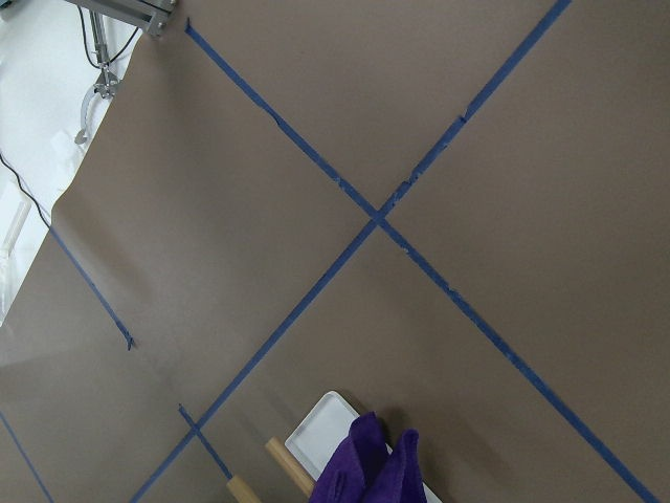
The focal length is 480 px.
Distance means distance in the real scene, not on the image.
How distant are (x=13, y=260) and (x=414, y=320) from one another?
935 mm

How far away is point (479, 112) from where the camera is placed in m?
0.45

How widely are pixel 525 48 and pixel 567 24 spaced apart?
0.04 metres

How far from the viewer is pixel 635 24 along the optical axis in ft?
1.26

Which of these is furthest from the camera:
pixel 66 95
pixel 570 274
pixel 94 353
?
pixel 66 95

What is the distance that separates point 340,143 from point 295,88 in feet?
0.27

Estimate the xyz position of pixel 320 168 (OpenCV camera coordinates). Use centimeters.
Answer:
(-1.7, -9.0, 53.4)

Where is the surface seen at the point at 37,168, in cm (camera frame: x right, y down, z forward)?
(-59.0, -16.1, 95.2)

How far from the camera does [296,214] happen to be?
0.56 metres

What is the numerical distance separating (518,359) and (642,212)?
0.17 m

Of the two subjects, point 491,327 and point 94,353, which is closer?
point 491,327

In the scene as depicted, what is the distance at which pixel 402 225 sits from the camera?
1.630 feet

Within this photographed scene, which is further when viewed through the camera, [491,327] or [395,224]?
[395,224]

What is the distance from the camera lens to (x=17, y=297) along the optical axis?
84.4cm

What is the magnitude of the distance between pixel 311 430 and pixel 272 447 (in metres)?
0.11

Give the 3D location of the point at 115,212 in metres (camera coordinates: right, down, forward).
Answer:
(-0.319, -0.055, 0.700)

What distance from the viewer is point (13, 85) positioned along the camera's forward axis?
37.87 inches

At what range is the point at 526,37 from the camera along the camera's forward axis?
16.71 inches

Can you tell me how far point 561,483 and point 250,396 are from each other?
0.36 metres

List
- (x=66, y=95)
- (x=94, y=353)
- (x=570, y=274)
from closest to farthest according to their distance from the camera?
(x=570, y=274) < (x=94, y=353) < (x=66, y=95)

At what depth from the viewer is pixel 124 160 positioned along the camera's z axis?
0.68 m

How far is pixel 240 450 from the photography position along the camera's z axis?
63.6 cm

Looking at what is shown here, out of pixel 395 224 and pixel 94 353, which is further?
pixel 94 353
